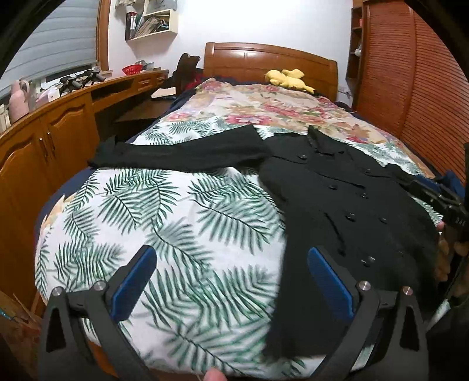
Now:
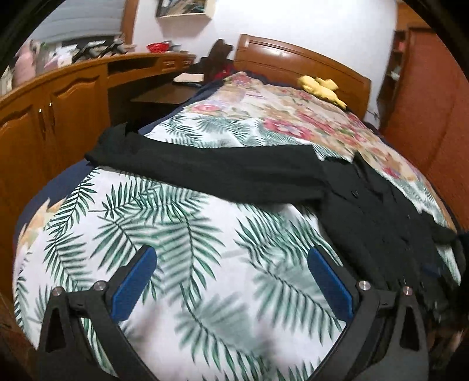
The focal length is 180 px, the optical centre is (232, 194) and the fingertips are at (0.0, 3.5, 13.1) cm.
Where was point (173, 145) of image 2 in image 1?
[151, 146]
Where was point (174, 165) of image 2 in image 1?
[151, 157]
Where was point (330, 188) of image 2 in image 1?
[270, 154]
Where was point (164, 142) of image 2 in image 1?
[144, 145]
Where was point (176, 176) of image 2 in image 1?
[152, 163]
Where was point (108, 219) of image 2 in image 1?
[108, 195]
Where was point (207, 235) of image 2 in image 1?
[170, 191]
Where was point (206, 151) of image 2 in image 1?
[173, 145]
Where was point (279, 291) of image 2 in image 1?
[217, 219]
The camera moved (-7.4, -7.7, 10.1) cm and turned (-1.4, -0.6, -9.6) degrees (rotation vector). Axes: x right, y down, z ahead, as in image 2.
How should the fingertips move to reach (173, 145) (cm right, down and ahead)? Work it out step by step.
In image 1: (151, 146)
Lens distortion: too large to triangulate
Estimated depth ≈ 31.6 cm
Right of the camera ≈ -11.1 cm
Down from the camera ≈ -9.2 cm
From the fingertips = (right, down, depth) − fingertips = (-11.1, -9.2, 31.6) − (0.0, 3.5, 13.1) = (-11.1, -12.7, 18.5) cm
Would the fingertips close on that exact spot? no
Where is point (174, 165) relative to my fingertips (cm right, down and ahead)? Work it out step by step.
In image 1: (151, 157)
Lens distortion: too large to triangulate
Estimated depth ≈ 27.4 cm
Right of the camera ≈ -9.2 cm
Down from the camera ≈ -4.7 cm
From the fingertips = (right, down, depth) − fingertips = (-9.2, -4.7, 27.4) − (0.0, 3.5, 13.1) = (-9.2, -8.2, 14.3) cm
Would the fingertips close on that exact spot? no
